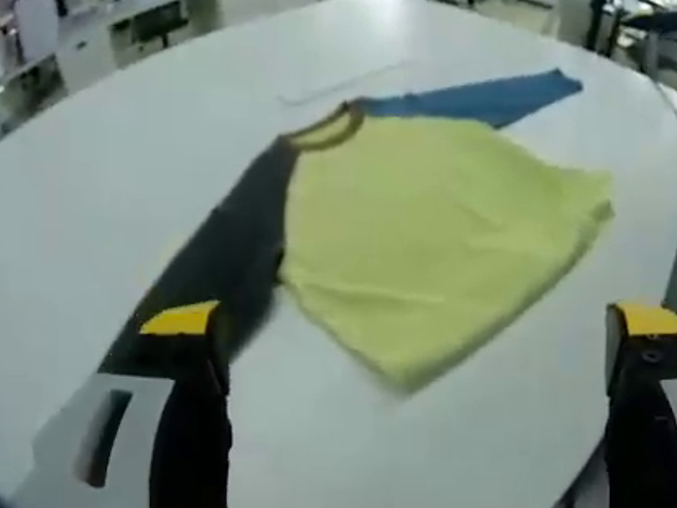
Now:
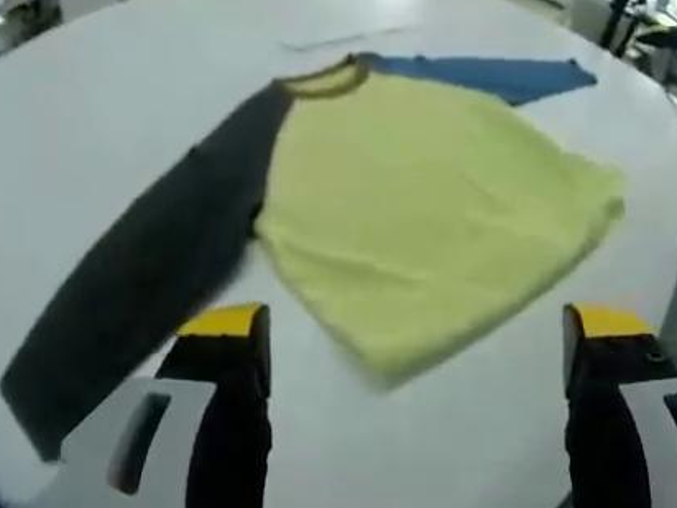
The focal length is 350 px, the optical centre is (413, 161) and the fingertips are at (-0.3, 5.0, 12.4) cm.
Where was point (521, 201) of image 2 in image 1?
[512, 219]
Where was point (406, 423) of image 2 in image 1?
[422, 425]
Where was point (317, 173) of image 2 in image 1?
[328, 219]
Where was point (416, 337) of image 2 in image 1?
[425, 351]
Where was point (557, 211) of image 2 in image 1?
[545, 224]
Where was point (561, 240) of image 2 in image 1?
[548, 252]
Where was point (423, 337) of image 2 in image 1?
[431, 351]
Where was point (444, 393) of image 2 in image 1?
[453, 398]
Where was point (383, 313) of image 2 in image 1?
[395, 334]
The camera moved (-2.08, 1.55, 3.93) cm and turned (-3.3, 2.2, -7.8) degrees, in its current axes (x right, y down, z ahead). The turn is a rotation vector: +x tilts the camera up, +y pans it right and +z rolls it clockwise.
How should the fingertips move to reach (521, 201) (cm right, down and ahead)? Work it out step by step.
In image 1: (512, 219)
Lens distortion: small
With the camera's turn undone = (512, 219) rotated by (3.3, -2.2, 7.8) degrees = (490, 210)
Parallax in x = 490 - 521 = -31 px
Pixels from centre = 490 - 413 = 77 px
Depth = (focal length * move right - pixels from centre * move ahead) / parallax = (350 * (-2.08) - 77 * 3.93) / (-31) = (-728 - 302.61) / (-31) = -1030.61 / (-31) = 33.2 cm
Right of the camera ≈ 10.6 cm
Down from the camera ≈ 3.9 cm
From the fingertips = (right, down, depth) - fingertips = (10.6, 3.9, 33.2) - (-0.3, 5.0, 12.4) = (10.9, -1.1, 20.8) cm
If I closed now, would that point be between the fingertips? no
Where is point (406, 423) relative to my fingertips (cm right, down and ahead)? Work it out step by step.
In image 1: (422, 425)
Lens distortion: too large to triangulate
Estimated depth ≈ 16.9 cm
Right of the camera ≈ -0.4 cm
Down from the camera ≈ 15.9 cm
From the fingertips = (right, down, depth) - fingertips = (-0.4, 15.9, 16.9) - (-0.3, 5.0, 12.4) = (-0.1, 10.9, 4.5) cm
If I closed now, would that point be between the fingertips? no
